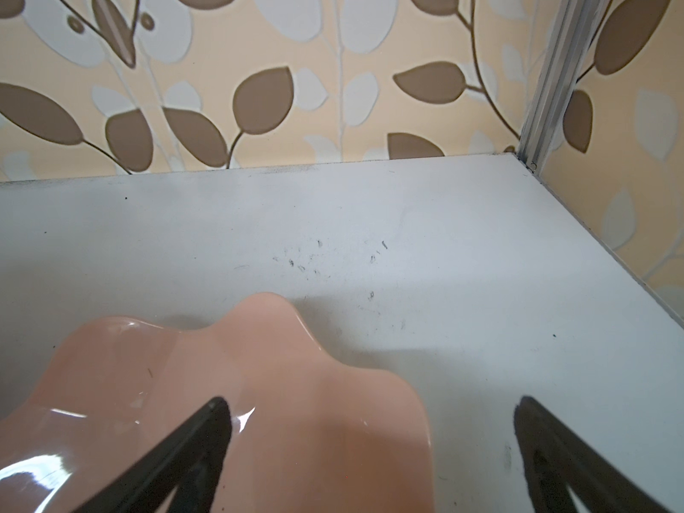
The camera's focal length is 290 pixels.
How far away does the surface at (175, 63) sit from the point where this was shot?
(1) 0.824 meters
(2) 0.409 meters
2
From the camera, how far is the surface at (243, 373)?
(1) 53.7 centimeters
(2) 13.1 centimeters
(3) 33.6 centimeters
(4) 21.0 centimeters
4
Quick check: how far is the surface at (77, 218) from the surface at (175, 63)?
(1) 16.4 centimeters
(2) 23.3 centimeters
2
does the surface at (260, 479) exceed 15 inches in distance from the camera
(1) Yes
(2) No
2
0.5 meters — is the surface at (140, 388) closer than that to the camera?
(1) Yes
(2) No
1
